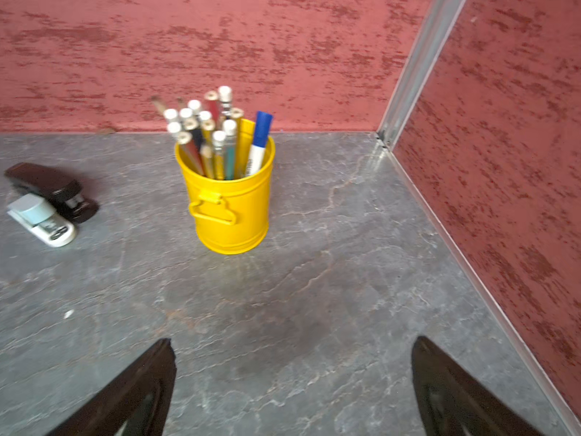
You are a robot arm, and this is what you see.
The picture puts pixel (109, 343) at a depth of 22.5 centimetres.
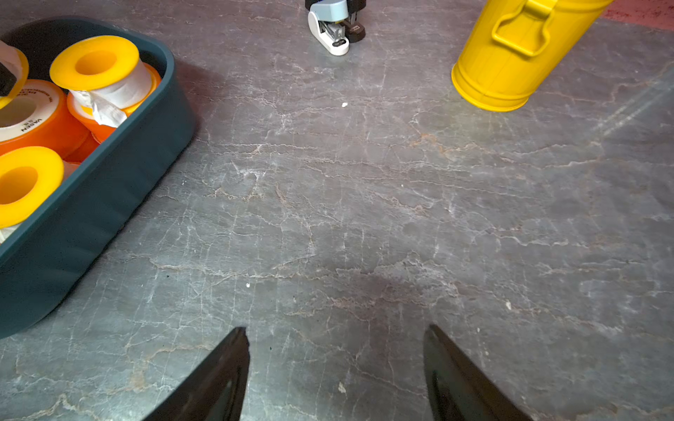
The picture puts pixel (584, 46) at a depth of 32.4 centimetres.
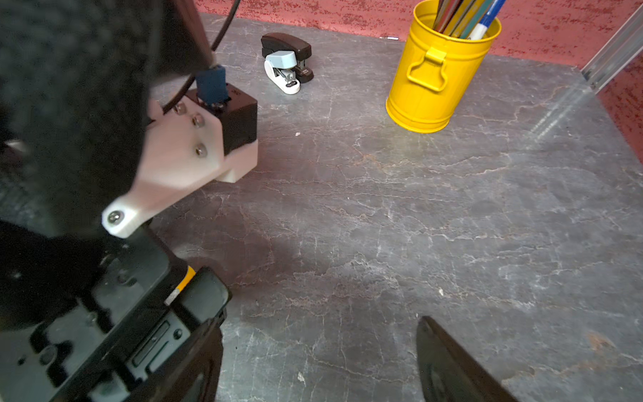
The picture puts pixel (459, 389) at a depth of 6.8 centimetres.
